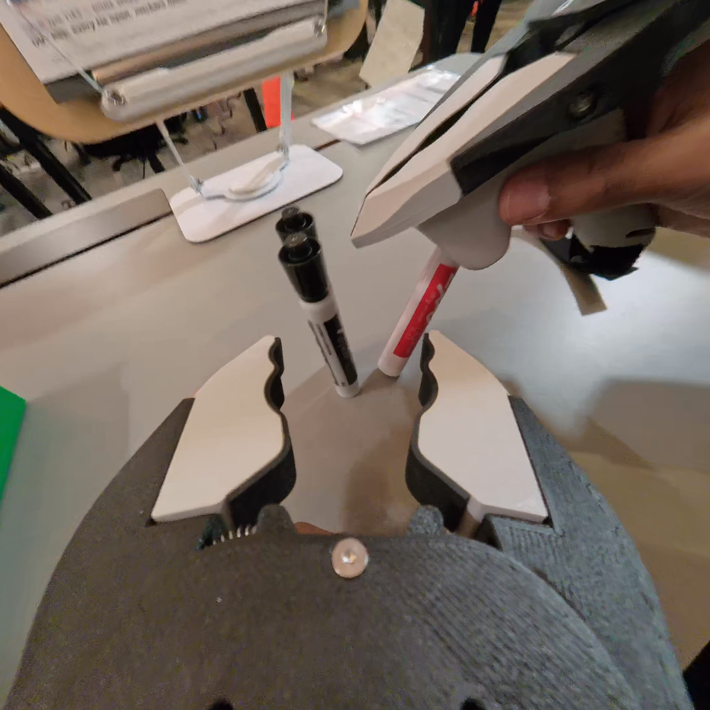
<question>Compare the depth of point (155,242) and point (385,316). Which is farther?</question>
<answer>Point (155,242) is farther.</answer>
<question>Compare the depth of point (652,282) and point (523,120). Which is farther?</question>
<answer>Point (652,282) is farther.</answer>
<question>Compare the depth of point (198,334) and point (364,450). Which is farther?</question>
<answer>Point (198,334) is farther.</answer>
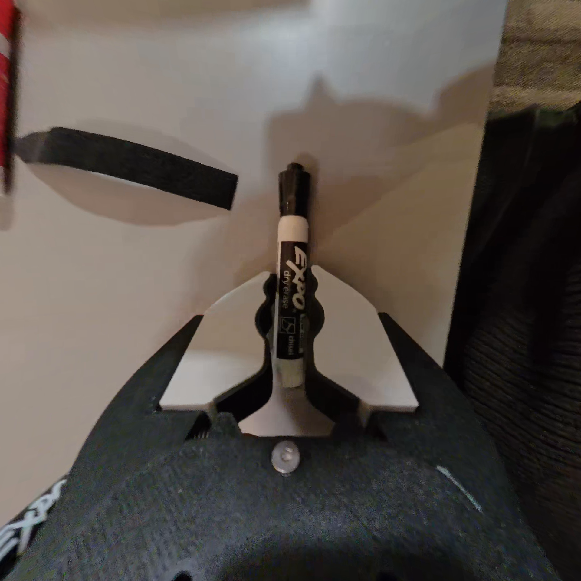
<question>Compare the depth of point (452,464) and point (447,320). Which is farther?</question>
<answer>Point (447,320) is farther.</answer>
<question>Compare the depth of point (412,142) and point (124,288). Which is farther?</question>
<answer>Point (124,288) is farther.</answer>
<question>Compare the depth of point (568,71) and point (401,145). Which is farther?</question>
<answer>Point (568,71) is farther.</answer>
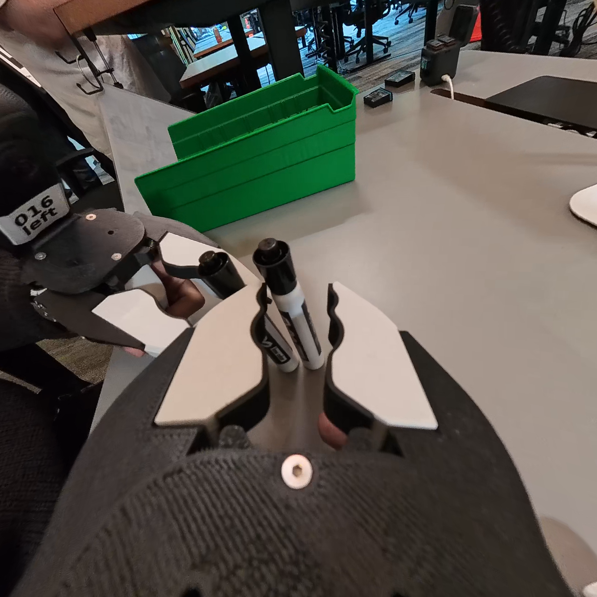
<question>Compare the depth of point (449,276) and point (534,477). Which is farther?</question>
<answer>Point (449,276) is farther.</answer>
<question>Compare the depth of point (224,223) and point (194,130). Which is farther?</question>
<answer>Point (194,130) is farther.</answer>
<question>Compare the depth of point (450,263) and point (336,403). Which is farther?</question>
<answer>Point (450,263) is farther.</answer>
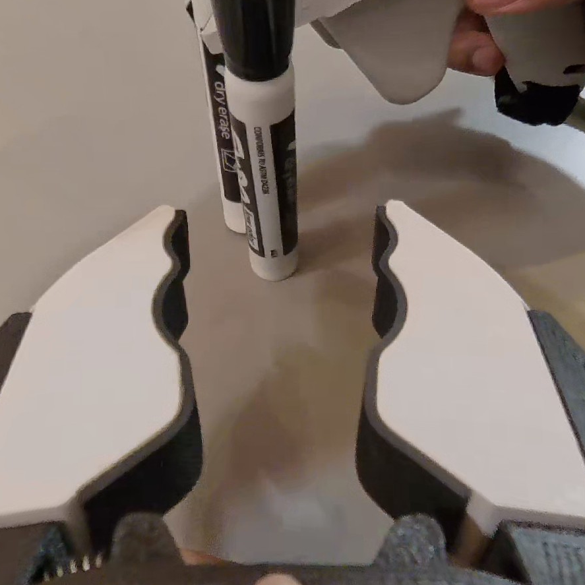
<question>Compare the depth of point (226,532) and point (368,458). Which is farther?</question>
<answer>Point (226,532) is farther.</answer>
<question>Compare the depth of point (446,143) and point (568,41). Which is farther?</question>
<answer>Point (446,143) is farther.</answer>
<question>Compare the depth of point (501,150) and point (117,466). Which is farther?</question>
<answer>Point (501,150) is farther.</answer>
